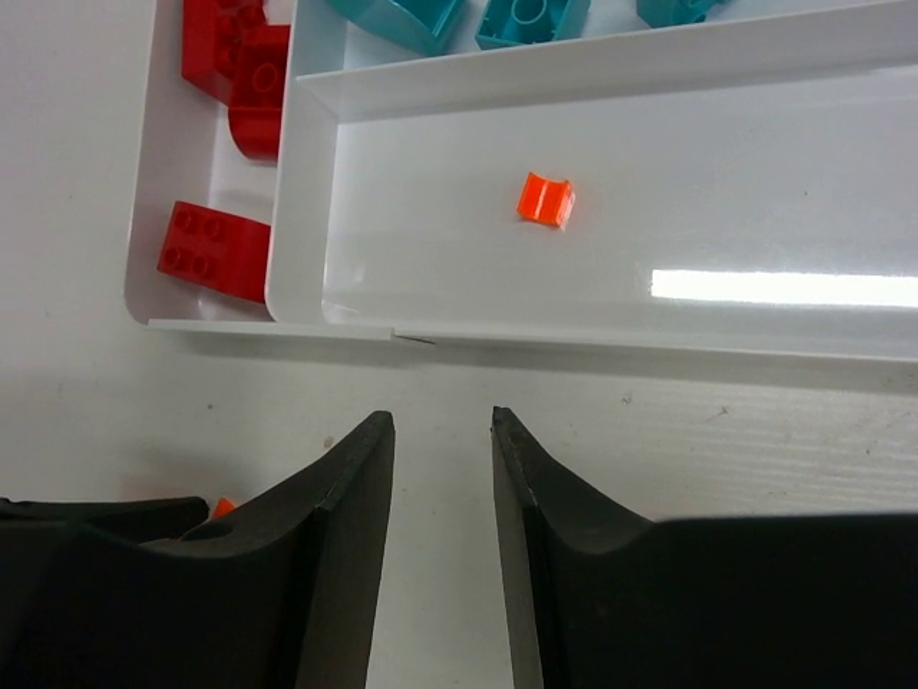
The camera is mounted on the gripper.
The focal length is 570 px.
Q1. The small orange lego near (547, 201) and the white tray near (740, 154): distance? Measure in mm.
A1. That's roughly 69 millimetres.

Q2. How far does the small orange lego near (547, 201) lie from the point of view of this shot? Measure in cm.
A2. 21.4 centimetres, roughly.

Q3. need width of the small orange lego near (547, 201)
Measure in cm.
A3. Best guess: 1.9 centimetres.

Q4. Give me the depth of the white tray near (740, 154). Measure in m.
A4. The depth is 0.197 metres.

